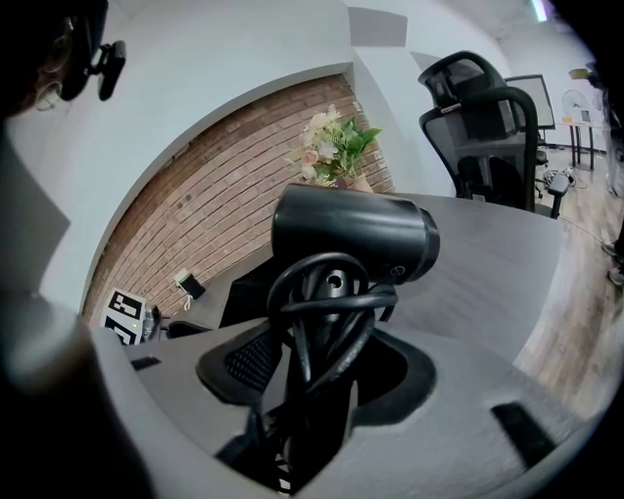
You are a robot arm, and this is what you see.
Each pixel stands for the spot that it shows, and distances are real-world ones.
Now find how far point (240,136) is from point (344,113). Round it. -> 0.56 m
In three-dimensional space, how far apart are point (330,322) and point (285,217)? Round it. -> 0.07 m
Depth estimate for point (344,113), please. Round it. -> 0.61 m
Find how much deeper point (401,124) is than point (313,292) in this image. Round it. -> 0.41 m
Guess how far point (330,322) is from the lens. Round it. -> 0.09 m
Point (240,136) or point (411,249), farther from camera? -> Point (240,136)
What's the distance from my viewpoint to point (285,217)? Round it. -> 0.10 m
